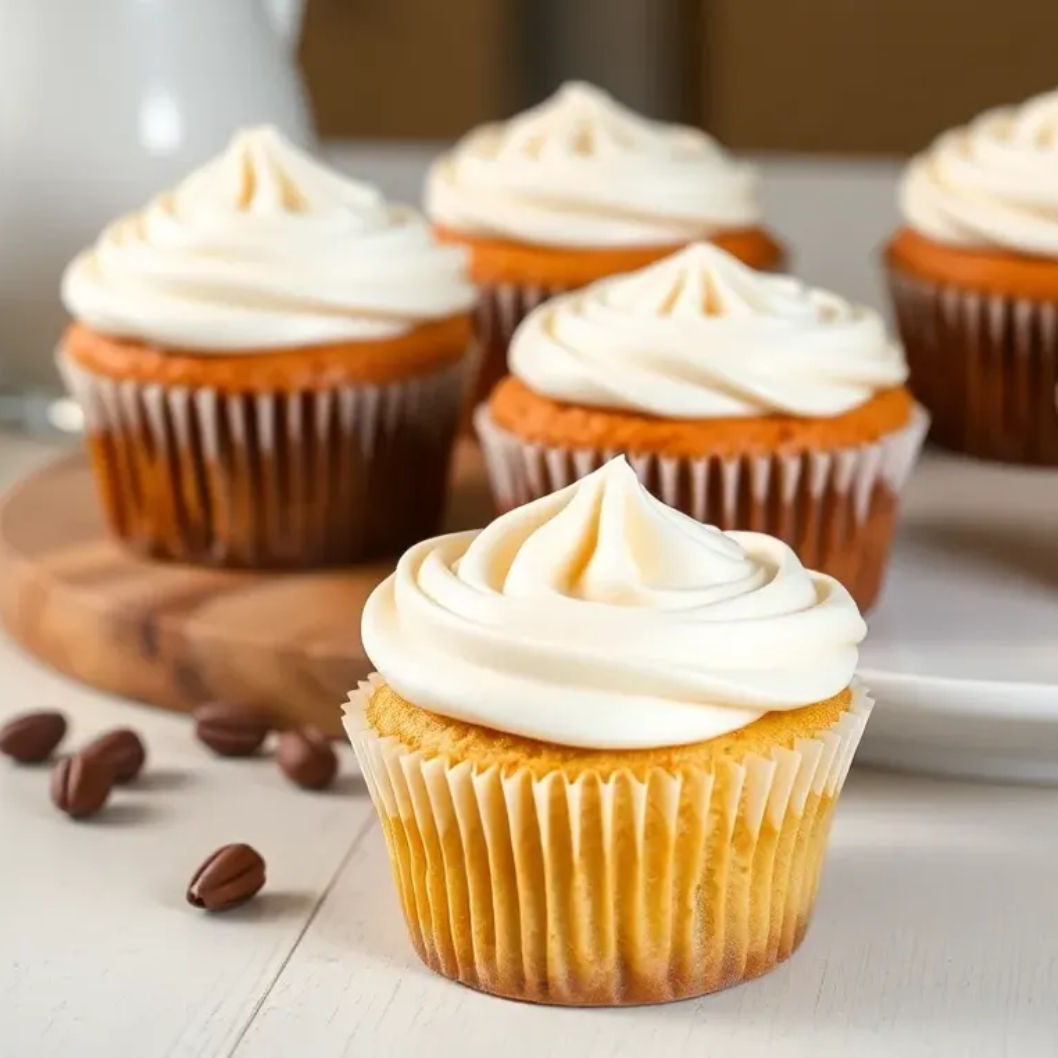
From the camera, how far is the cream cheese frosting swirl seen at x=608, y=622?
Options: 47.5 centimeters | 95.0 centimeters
47.5 centimeters
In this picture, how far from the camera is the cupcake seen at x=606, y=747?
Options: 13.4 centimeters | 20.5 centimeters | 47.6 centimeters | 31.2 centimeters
47.6 centimeters
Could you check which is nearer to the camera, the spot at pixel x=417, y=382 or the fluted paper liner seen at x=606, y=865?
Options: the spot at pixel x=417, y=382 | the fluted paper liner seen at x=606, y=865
the fluted paper liner seen at x=606, y=865
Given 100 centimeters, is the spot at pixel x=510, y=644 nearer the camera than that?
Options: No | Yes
Yes
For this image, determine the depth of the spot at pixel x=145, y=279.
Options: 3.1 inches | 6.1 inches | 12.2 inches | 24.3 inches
24.3 inches
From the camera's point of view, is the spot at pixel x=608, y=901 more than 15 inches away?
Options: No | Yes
Yes
